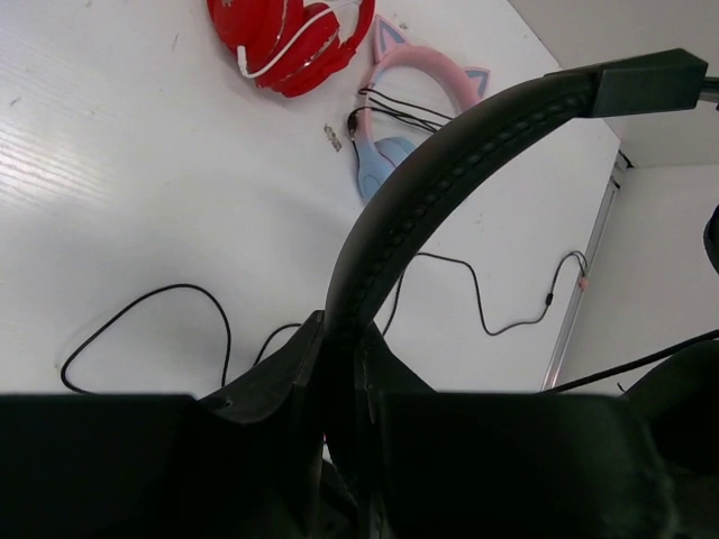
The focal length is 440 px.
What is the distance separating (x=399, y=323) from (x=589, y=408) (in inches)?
21.20

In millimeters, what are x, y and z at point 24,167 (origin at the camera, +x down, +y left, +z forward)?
(-81, 258, 336)

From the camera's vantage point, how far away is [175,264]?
40.7 centimetres

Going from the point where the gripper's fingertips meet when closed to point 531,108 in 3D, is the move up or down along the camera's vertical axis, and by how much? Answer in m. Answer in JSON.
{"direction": "up", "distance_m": 0.051}

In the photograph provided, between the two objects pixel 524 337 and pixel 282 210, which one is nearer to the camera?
pixel 282 210

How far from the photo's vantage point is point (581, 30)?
607 mm

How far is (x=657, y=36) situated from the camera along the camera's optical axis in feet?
1.869

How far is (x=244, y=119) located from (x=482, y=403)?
439mm

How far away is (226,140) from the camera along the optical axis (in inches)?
16.47

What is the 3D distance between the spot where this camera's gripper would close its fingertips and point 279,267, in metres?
0.327

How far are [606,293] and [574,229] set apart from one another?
171 mm

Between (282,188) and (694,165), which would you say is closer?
(282,188)

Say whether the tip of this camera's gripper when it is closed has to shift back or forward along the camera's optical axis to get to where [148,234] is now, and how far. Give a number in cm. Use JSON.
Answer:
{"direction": "forward", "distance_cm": 24.2}

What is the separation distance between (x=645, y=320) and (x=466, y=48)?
56.6 cm

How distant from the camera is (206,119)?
1.332 ft

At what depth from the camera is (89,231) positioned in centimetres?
36.5

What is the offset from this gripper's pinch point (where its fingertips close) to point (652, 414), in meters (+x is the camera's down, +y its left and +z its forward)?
(0.038, -0.119, 0.019)

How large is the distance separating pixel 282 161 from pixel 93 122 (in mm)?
168

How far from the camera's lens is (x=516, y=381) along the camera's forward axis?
73.3 cm

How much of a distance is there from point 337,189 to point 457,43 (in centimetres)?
26.3

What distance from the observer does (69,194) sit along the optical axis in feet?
1.161

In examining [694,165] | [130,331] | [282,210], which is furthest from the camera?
[694,165]

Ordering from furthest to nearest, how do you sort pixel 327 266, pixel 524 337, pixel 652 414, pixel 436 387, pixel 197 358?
pixel 524 337 > pixel 436 387 > pixel 327 266 > pixel 197 358 > pixel 652 414

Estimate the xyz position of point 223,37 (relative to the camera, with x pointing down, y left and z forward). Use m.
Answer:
(-0.201, 0.116, 0.373)

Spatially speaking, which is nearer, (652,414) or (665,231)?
(652,414)

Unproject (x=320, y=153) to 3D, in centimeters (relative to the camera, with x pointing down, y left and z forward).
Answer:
(-13.0, 4.2, 47.7)

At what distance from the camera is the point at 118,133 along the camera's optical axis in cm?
36.8
